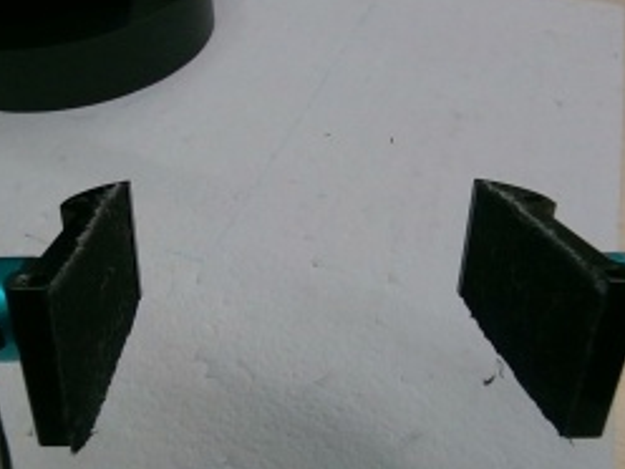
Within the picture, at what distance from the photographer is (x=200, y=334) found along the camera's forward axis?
0.156m

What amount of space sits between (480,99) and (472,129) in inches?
0.93

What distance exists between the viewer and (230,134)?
8.84 inches

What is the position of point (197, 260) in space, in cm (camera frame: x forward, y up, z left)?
(17.6, -0.9, 3.8)

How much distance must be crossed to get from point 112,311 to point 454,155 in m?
0.162

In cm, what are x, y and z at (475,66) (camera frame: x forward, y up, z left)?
(26.6, 7.8, -7.5)

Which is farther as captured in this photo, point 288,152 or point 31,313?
point 288,152

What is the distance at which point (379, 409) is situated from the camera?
143 millimetres

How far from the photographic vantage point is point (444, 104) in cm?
24.3

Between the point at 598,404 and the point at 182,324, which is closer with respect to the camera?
the point at 598,404

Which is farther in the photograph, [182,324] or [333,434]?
[182,324]

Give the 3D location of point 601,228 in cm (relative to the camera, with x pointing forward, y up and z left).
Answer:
(19.3, 0.2, -9.5)

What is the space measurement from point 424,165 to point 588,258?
136 mm

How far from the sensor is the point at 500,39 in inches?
11.20

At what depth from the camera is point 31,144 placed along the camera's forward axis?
0.713 feet

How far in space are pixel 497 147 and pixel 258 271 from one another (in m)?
0.111

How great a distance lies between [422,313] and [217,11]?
221 mm

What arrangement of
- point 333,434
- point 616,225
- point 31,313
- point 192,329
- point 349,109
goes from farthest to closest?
point 349,109
point 616,225
point 192,329
point 333,434
point 31,313

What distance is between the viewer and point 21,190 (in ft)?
0.648

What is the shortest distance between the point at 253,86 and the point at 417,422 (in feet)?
0.550

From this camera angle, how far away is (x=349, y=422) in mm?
140

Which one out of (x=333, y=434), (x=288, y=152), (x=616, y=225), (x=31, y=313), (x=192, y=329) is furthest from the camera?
(x=288, y=152)

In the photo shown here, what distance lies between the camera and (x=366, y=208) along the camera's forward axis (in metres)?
0.196
